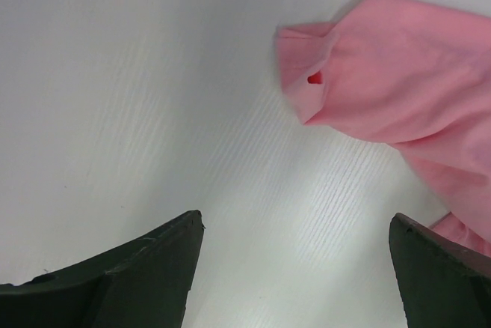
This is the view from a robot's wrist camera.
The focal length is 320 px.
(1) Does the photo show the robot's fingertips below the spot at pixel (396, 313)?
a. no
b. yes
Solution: a. no
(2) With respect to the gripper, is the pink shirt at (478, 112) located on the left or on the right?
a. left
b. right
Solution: b. right
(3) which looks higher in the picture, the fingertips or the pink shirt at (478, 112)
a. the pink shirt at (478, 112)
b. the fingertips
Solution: a. the pink shirt at (478, 112)
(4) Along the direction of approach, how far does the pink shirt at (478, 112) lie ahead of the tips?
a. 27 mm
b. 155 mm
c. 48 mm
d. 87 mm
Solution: b. 155 mm
